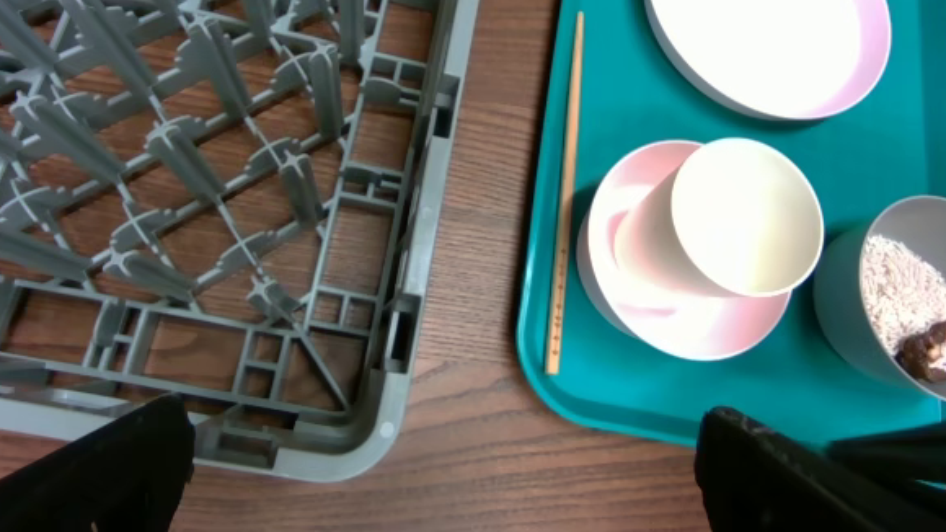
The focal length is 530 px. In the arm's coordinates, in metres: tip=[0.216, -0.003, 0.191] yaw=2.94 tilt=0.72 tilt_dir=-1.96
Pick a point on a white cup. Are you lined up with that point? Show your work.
White cup: at (718, 239)
Going straight down, the gripper lands at: (397, 400)
Error right in the picture ≈ 0.143 m
Error up in the picture ≈ 0.070 m
Picture right, in the arm's axes = (cos(yaw), sin(yaw)) = (cos(2.94), sin(2.94)) = (-0.980, 0.200)
Picture up, in the arm's axes = (-sin(yaw), cos(yaw)) = (-0.200, -0.980)
Move = error right · picture right + error up · picture up = 0.143 · (-0.980, 0.200) + 0.070 · (-0.200, -0.980) = (-0.154, -0.040) m
Goal = tip + move = (0.216, -0.003) + (-0.154, -0.040) = (0.062, -0.043) m
Length of the move = √((-0.154)² + (-0.040)²) = 0.159 m
Lined up (within 0.02 m)? 0.159 ≥ 0.02, so no
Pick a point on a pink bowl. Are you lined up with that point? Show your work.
Pink bowl: at (708, 328)
Going straight down, the gripper lands at: (397, 400)
Error right in the picture ≈ 0.171 m
Error up in the picture ≈ 0.035 m
Picture right, in the arm's axes = (cos(yaw), sin(yaw)) = (cos(2.94), sin(2.94)) = (-0.980, 0.200)
Picture up, in the arm's axes = (-sin(yaw), cos(yaw)) = (-0.200, -0.980)
Move = error right · picture right + error up · picture up = 0.171 · (-0.980, 0.200) + 0.035 · (-0.200, -0.980) = (-0.175, 0.000) m
Goal = tip + move = (0.216, -0.003) + (-0.175, 0.000) = (0.041, -0.003) m
Length of the move = √((-0.175)² + 0.000²) = 0.175 m
Lined up (within 0.02 m)? 0.175 ≥ 0.02, so no
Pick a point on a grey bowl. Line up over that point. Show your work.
Grey bowl: at (922, 222)
Going straight down, the gripper lands at: (397, 400)
Error right in the picture ≈ 0.329 m
Error up in the picture ≈ 0.105 m
Picture right, in the arm's axes = (cos(yaw), sin(yaw)) = (cos(2.94), sin(2.94)) = (-0.980, 0.200)
Picture up, in the arm's axes = (-sin(yaw), cos(yaw)) = (-0.200, -0.980)
Move = error right · picture right + error up · picture up = 0.329 · (-0.980, 0.200) + 0.105 · (-0.200, -0.980) = (-0.343, -0.037) m
Goal = tip + move = (0.216, -0.003) + (-0.343, -0.037) = (-0.127, -0.040) m
Length of the move = √((-0.343)² + (-0.037)²) = 0.345 m
Lined up to begin with (within 0.02 m)? 0.345 ≥ 0.02, so no
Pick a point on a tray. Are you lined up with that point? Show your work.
Tray: at (878, 155)
Going straight down, the gripper lands at: (397, 400)
Error right in the picture ≈ 0.344 m
Error up in the picture ≈ 0.164 m
Picture right, in the arm's axes = (cos(yaw), sin(yaw)) = (cos(2.94), sin(2.94)) = (-0.980, 0.200)
Picture up, in the arm's axes = (-sin(yaw), cos(yaw)) = (-0.200, -0.980)
Move = error right · picture right + error up · picture up = 0.344 · (-0.980, 0.200) + 0.164 · (-0.200, -0.980) = (-0.370, -0.092) m
Goal = tip + move = (0.216, -0.003) + (-0.370, -0.092) = (-0.154, -0.095) m
Length of the move = √((-0.370)² + (-0.092)²) = 0.381 m
Lined up (within 0.02 m)? 0.381 ≥ 0.02, so no
